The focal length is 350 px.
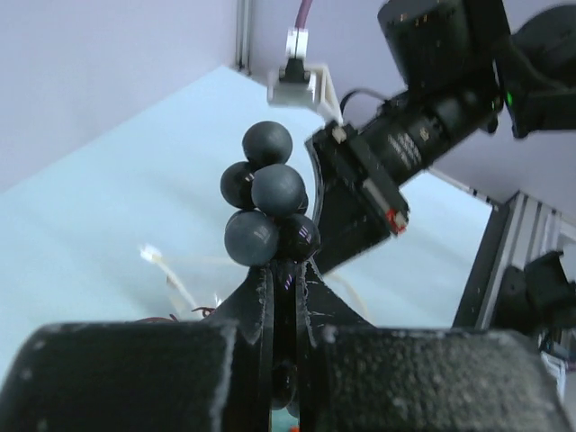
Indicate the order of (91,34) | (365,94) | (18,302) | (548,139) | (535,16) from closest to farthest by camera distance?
(535,16) < (18,302) < (91,34) < (548,139) < (365,94)

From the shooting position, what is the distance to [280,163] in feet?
0.42

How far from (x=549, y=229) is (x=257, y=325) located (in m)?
0.79

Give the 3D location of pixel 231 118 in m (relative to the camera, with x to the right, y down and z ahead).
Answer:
(-0.122, -0.202, 0.737)

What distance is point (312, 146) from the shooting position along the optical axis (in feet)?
0.88

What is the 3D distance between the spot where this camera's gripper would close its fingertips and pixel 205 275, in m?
0.40

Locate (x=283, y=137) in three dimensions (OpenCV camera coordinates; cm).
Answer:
(-0.2, -3.0, 13.6)

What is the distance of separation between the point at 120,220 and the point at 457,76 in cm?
50.3

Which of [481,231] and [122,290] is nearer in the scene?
[122,290]

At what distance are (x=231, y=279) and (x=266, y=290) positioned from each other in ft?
1.44

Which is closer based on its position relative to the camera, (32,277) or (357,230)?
(357,230)

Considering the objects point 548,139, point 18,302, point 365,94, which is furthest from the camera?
point 365,94

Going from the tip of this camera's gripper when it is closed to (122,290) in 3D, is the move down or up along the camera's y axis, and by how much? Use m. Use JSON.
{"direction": "down", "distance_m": 0.088}

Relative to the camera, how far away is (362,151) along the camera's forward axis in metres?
0.25

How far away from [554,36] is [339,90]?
598 mm

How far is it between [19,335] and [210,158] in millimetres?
391

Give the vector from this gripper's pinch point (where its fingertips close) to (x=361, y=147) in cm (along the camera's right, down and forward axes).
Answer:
(5.4, -6.7, 10.5)

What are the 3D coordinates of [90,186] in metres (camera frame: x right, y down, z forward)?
(-0.331, -0.046, 0.580)

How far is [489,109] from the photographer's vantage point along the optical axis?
0.849ft

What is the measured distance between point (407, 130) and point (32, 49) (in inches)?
20.62

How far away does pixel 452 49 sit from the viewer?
0.749ft

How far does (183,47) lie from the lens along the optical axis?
71.9cm

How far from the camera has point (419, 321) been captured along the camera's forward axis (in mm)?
529

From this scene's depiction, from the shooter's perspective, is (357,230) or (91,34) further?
(91,34)

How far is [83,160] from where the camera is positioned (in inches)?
24.00

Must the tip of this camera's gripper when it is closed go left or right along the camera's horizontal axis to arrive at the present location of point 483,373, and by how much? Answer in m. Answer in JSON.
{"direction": "right", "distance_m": 0.019}

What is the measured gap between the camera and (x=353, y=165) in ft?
0.86
